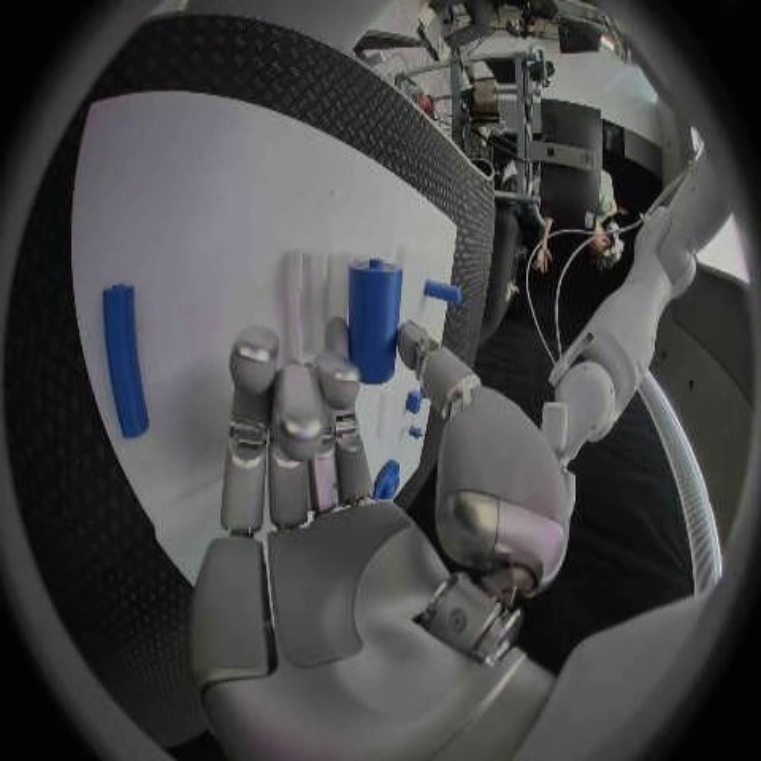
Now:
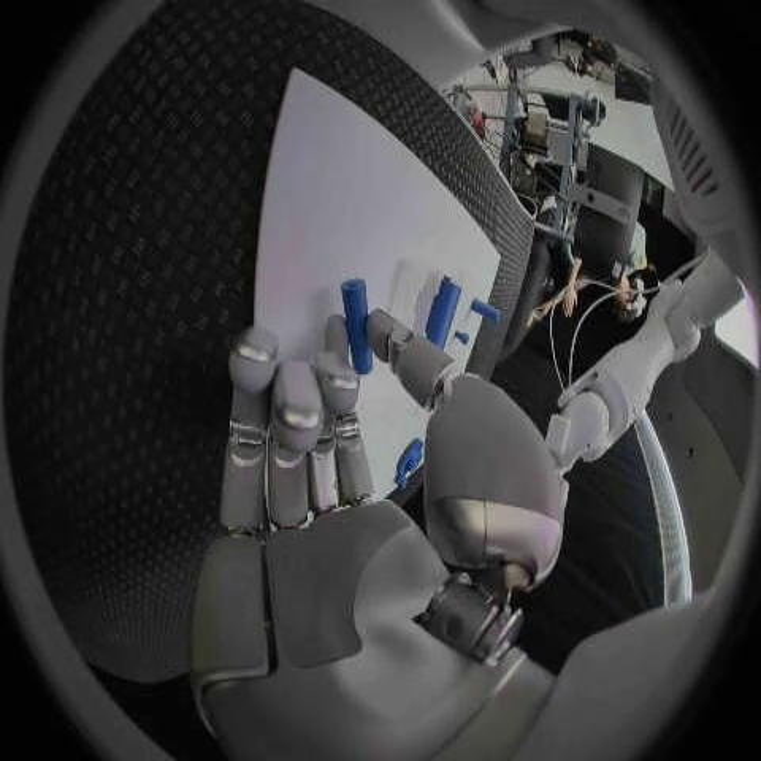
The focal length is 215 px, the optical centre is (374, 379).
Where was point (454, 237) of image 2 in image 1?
[376, 207]
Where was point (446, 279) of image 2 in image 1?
[364, 263]
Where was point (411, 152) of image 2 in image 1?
[274, 113]
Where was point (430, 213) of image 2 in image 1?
[325, 182]
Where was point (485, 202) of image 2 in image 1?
[421, 161]
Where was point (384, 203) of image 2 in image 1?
[237, 189]
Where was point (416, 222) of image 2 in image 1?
[301, 200]
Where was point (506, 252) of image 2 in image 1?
[464, 222]
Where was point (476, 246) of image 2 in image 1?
[417, 216]
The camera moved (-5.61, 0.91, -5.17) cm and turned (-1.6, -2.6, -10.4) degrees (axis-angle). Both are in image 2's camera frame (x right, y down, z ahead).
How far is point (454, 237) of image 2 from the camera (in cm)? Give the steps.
In image 1: (376, 207)
Lens distortion: too large to triangulate
Depth ≈ 20.1 cm
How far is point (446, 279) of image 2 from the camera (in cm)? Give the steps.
In image 1: (364, 263)
Lens distortion: too large to triangulate
Depth ≈ 18.6 cm
